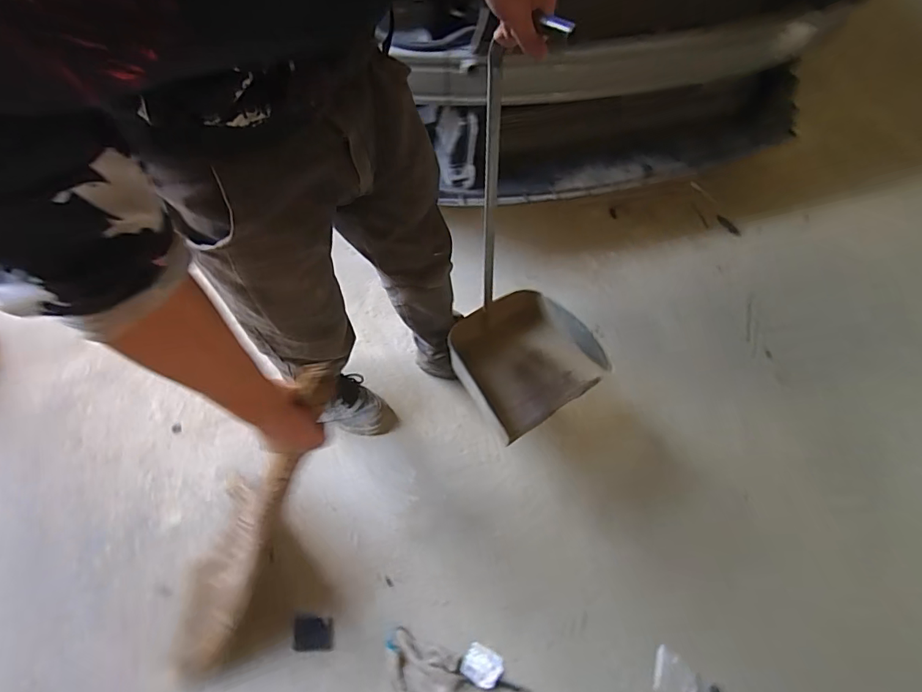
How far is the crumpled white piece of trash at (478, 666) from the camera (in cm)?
90.3
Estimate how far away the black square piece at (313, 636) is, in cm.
93.0
